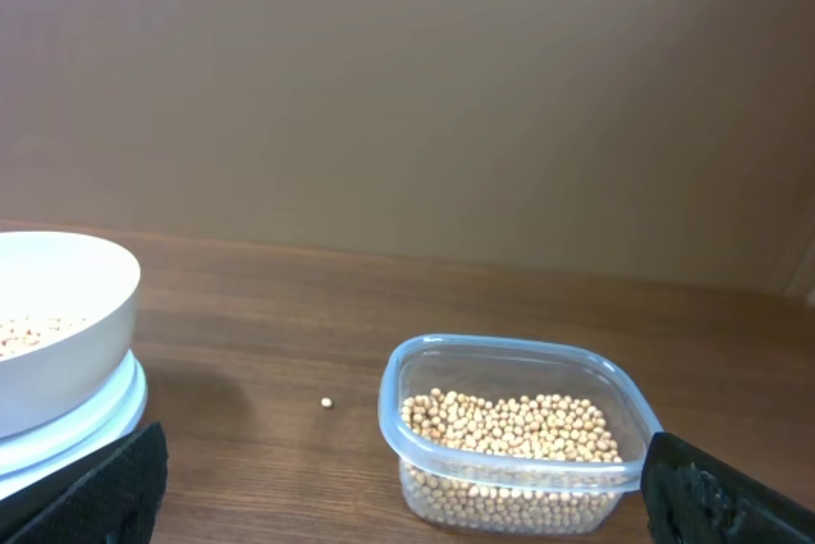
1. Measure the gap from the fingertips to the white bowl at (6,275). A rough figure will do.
It's 38 centimeters.
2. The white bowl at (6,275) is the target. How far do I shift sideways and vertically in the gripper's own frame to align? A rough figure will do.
Move the gripper 29 centimeters to the left and 7 centimeters down.
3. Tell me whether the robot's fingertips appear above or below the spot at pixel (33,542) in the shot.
In the shot, the robot's fingertips are above the spot at pixel (33,542).
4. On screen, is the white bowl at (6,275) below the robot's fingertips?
No.
